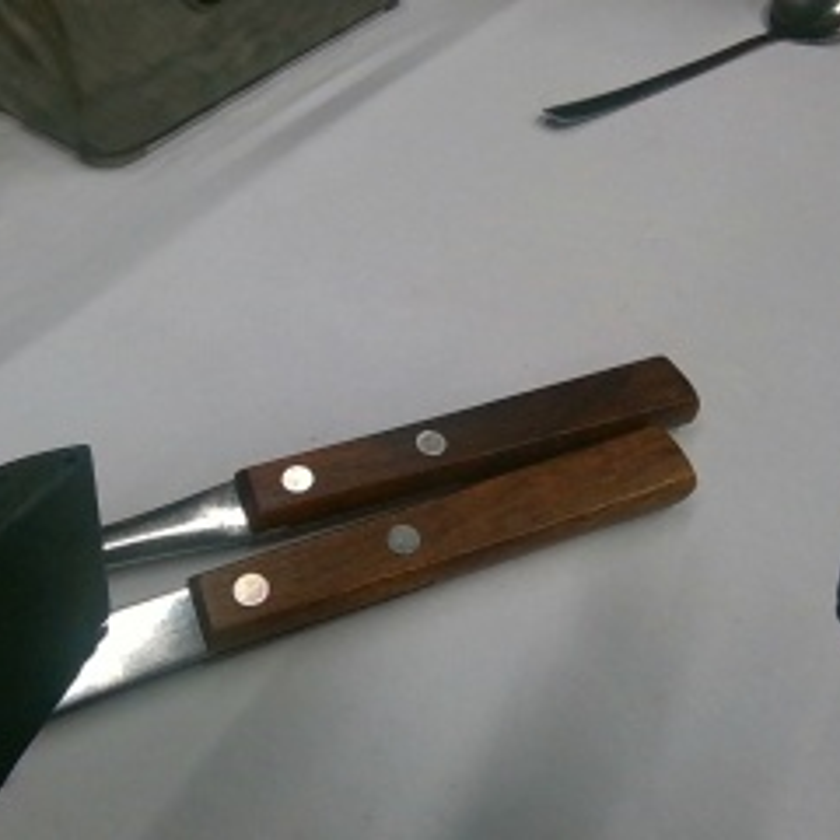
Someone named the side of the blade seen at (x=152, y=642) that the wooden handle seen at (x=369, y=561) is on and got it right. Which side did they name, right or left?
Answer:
right
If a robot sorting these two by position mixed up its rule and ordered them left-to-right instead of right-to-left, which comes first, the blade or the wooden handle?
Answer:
the blade
